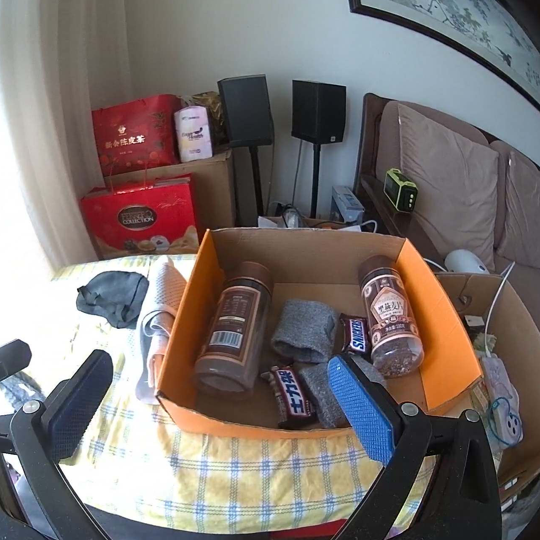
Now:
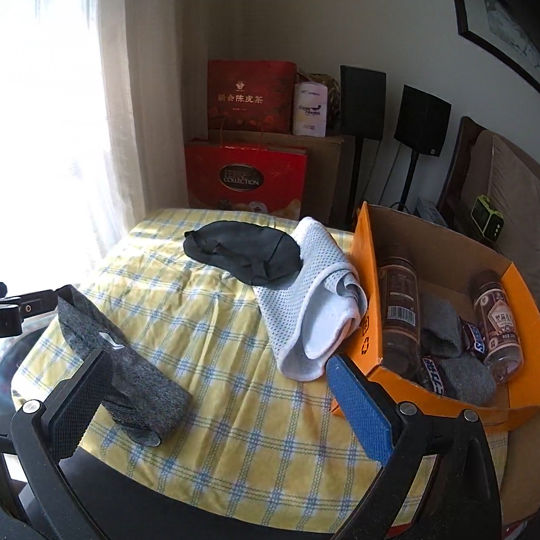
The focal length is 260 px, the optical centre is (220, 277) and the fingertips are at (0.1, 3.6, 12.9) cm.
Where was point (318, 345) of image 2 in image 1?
[149, 377]
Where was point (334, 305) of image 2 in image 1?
[152, 342]
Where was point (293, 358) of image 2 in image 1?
[142, 387]
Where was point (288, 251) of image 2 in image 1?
[142, 294]
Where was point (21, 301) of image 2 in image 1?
out of view
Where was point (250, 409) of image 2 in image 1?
[118, 430]
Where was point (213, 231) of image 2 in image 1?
[96, 283]
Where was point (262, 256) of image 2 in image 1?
[126, 301]
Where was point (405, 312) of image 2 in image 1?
[228, 336]
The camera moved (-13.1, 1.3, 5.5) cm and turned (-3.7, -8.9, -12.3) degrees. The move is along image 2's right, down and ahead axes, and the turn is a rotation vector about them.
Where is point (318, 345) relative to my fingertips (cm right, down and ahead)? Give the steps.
Match in image 1: (149, 377)
Lens distortion: too large to triangulate
Depth by eye ≈ 19.8 cm
Right of the camera ≈ 8.1 cm
Down from the camera ≈ 5.6 cm
Offset = (right, down, depth) - fingertips = (8.1, 5.6, 19.8) - (0.1, 3.6, 12.9) = (8.0, 2.0, 6.9) cm
If I closed now, would that point be between the fingertips? no
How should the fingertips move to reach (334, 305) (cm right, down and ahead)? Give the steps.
Match in image 1: (152, 342)
Lens distortion: too large to triangulate
Depth by eye ≈ 19.5 cm
Right of the camera ≈ 9.2 cm
Down from the camera ≈ 2.3 cm
Offset = (right, down, depth) - fingertips = (9.2, 2.3, 19.5) - (0.1, 3.6, 12.9) = (9.1, -1.3, 6.6) cm
If I closed now, would that point be between the fingertips? no
